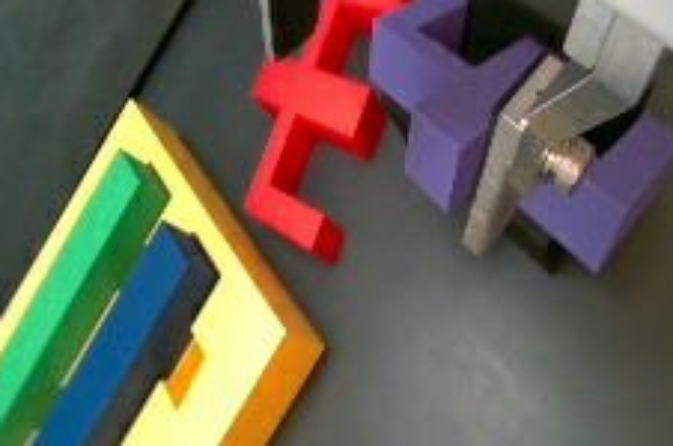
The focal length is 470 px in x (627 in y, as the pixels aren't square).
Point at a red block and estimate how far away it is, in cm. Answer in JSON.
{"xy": [311, 102], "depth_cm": 34.0}
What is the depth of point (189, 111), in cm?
44.1
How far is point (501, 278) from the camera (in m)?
0.282
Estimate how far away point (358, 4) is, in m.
0.342
